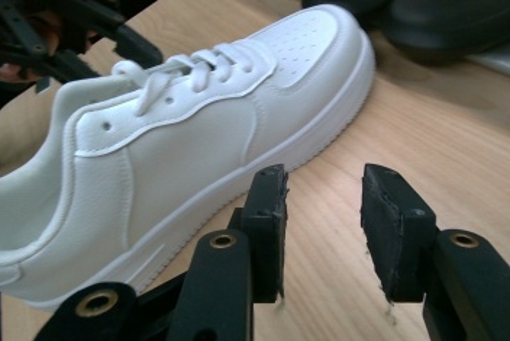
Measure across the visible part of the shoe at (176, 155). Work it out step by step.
Real span ≈ 9.9 cm
Edges: (113, 74), (218, 209)
Span in the image = √((218 − 113)² + (209 − 74)²) = 171 px
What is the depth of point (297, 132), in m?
0.20
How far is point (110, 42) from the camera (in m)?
0.43
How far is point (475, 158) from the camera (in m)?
0.18
